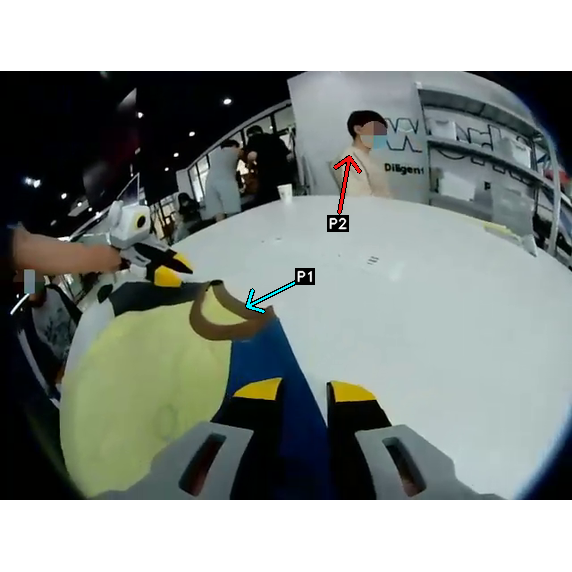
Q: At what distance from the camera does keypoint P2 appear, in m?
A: 0.798 metres
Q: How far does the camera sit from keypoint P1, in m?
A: 0.205 metres
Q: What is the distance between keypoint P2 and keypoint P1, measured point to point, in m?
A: 1.020 metres
